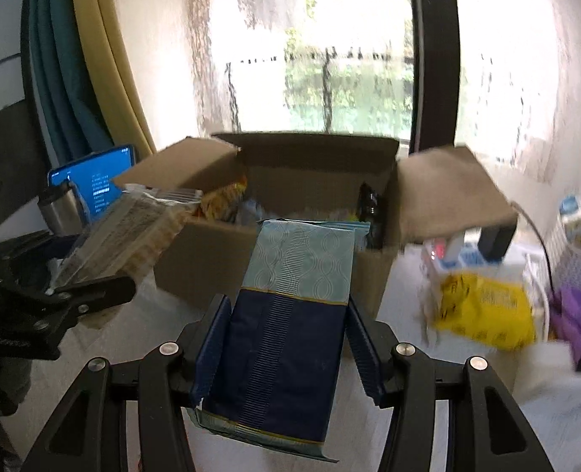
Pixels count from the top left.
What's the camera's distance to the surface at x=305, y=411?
Roughly 8.2 cm

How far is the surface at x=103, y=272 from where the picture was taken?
Roughly 13.6 cm

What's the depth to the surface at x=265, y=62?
Roughly 155.9 cm

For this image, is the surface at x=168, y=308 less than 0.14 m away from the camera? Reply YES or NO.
NO

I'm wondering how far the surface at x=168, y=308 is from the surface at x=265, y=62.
Roughly 182.8 cm

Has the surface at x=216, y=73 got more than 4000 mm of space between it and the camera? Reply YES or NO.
NO

